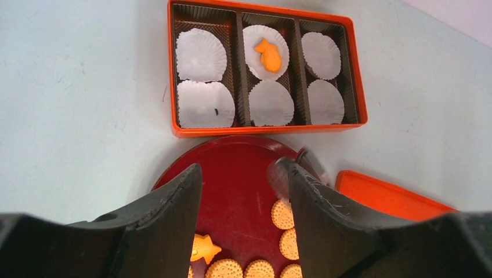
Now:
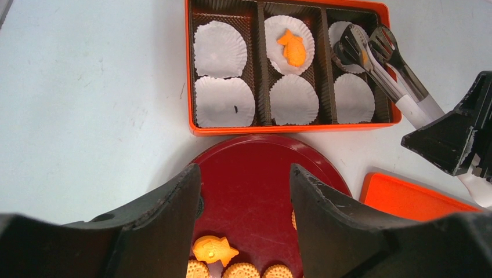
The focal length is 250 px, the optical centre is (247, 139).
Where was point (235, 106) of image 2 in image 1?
[216, 109]
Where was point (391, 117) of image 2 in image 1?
[359, 118]
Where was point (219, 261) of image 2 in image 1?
[202, 258]
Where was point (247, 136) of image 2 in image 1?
[228, 137]
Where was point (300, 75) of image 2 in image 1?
[277, 80]
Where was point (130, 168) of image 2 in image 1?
[112, 169]
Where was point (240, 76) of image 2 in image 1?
[220, 80]
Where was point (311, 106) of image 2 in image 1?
[287, 109]
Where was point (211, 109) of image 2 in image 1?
[193, 111]
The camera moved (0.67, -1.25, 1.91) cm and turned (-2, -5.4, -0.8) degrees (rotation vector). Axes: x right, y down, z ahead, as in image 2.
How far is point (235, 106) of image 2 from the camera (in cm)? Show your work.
Same point in image 1: (216, 109)
Lens distortion: small
Corrected for the turn = (216, 109) rotated by (2, 5.4, 0.8) degrees = (240, 100)
Disparity in y = 100 - 106 = -6 px, too small to triangulate
Depth by eye ~ 38.0 cm
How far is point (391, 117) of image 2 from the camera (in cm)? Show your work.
Same point in image 1: (359, 118)
Lens distortion: small
Corrected for the turn = (359, 118) rotated by (2, 5.4, 0.8) degrees = (389, 110)
Disparity in y = 110 - 117 = -7 px, too small to triangulate
Depth by eye ~ 39.2 cm
